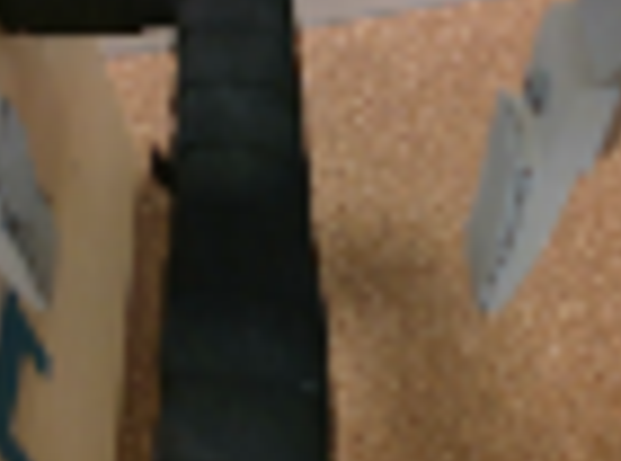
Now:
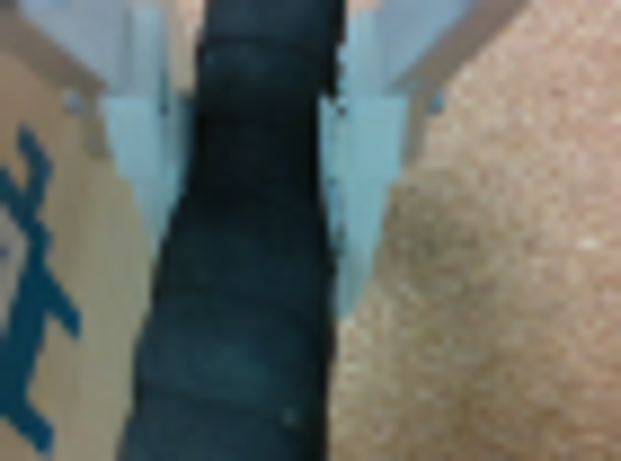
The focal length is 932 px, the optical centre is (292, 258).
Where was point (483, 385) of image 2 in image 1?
out of view
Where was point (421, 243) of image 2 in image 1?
out of view
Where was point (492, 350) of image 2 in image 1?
hidden
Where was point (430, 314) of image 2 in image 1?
out of view
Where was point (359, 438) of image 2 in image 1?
out of view
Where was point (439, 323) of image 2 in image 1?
out of view
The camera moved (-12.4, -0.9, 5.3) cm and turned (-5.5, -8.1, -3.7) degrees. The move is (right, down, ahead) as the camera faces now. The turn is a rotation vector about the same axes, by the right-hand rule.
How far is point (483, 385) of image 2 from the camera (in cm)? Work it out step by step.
In image 1: out of view, so can't triangulate
Depth by eye ≈ 29.8 cm
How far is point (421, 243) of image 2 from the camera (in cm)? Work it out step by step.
In image 1: out of view, so can't triangulate
Depth by eye ≈ 33.5 cm
